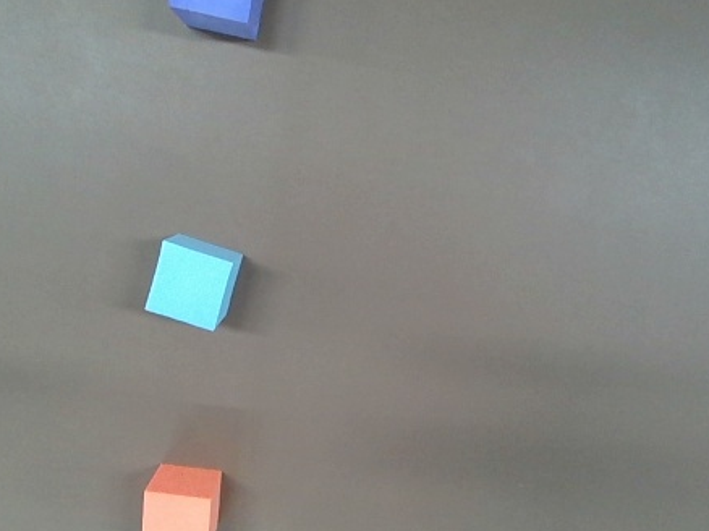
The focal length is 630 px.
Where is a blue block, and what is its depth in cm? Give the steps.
Pixel: (195, 277)
Endpoints: (156, 270), (232, 292)
Size in the image = sqrt((232 - 156)^2 + (292 - 270)^2) = 79 px
Real size ≈ 6.3 cm
Depth = focal length * real size / size in the image = 630 * 6.3 / 79 = 50.2 cm
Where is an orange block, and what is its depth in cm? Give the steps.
Pixel: (180, 499)
Endpoints: (144, 507), (216, 515)
Size in the image = sqrt((216 - 144)^2 + (515 - 507)^2) = 72 px
Real size ≈ 6.5 cm
Depth = focal length * real size / size in the image = 630 * 6.5 / 72 = 56.9 cm
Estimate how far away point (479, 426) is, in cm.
59.9
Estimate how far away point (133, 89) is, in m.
0.524
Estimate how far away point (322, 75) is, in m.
0.522
